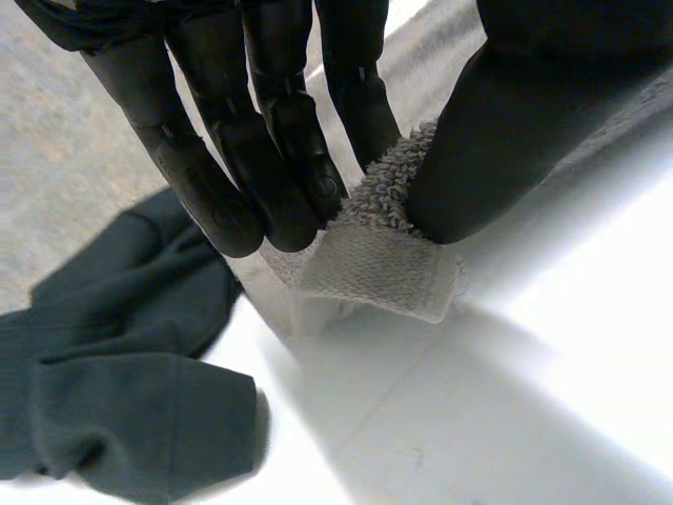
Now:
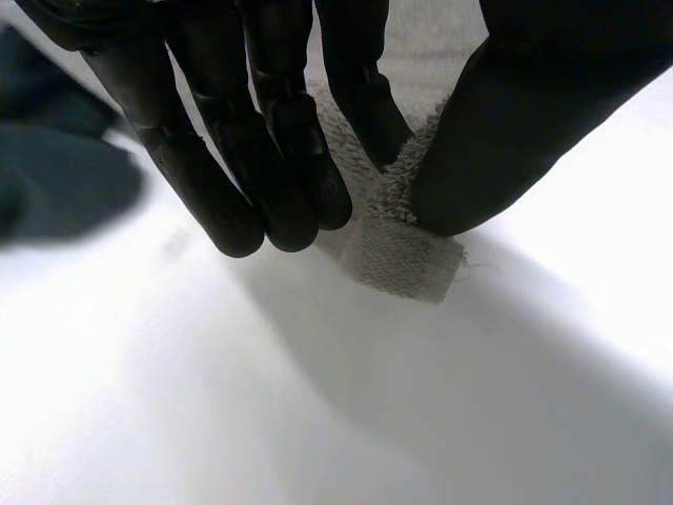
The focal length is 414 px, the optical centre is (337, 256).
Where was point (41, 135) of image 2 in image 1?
[144, 369]
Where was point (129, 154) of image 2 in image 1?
[253, 387]
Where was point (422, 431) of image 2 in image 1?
out of view
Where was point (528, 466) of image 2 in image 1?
out of view
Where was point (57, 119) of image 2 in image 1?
[167, 320]
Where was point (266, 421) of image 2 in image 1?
out of view
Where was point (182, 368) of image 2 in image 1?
out of view
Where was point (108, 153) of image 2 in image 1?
[226, 389]
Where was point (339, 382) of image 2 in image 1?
out of view
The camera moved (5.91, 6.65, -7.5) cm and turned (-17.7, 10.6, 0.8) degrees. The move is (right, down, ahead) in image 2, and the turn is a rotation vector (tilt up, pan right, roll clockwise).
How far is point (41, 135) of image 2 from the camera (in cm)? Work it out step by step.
Match in image 1: (144, 369)
Lens distortion: small
Without the rotation = (144, 369) rotated by (17.7, -10.6, -0.8) degrees = (51, 247)
Shift in y = 247 - 135 = 112 px
Pixels from centre = 247 - 256 = -9 px
Depth = (focal length * move down - pixels from centre * move ahead) / shift = (414 * 6.65 - (-9) * (-7.5)) / 112 = (2753.1 - 67.5) / 112 = 2685.6 / 112 = 24.0 cm
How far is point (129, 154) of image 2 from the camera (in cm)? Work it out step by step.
Match in image 1: (253, 387)
Lens distortion: small
Without the rotation = (253, 387) rotated by (17.7, -10.6, -0.8) degrees = (176, 260)
Shift in y = 260 - 154 = 106 px
Pixels from centre = 260 - 256 = 4 px
Depth = (focal length * move down - pixels from centre * move ahead) / shift = (414 * 6.65 - 4 * (-7.5)) / 106 = (2753.1 - (-30)) / 106 = 2783.1 / 106 = 26.3 cm
